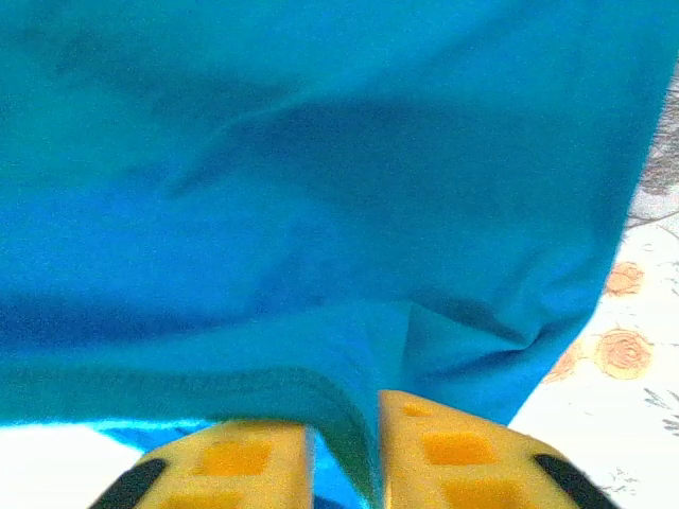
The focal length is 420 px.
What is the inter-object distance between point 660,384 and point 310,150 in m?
0.224

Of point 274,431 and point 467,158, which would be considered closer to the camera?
point 274,431

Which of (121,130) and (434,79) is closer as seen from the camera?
(434,79)

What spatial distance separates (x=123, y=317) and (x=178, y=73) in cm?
15.6

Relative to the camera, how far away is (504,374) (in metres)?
0.212

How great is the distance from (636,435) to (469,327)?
0.329 ft

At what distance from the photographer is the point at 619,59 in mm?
216

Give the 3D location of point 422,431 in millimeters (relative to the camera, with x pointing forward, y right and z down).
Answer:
(72, 14, 31)

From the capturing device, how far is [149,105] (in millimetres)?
264

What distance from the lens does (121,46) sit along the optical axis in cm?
27.1

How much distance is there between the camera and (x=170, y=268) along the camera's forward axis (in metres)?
0.245

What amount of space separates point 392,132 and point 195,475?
0.209 m

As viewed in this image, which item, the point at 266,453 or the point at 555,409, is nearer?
the point at 266,453

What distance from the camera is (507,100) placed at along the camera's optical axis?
0.225m

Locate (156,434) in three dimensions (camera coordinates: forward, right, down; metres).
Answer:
(0.249, -0.113, 0.109)

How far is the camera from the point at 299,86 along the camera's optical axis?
24.6 cm

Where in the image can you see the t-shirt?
(318, 191)

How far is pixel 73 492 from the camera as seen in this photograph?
262mm
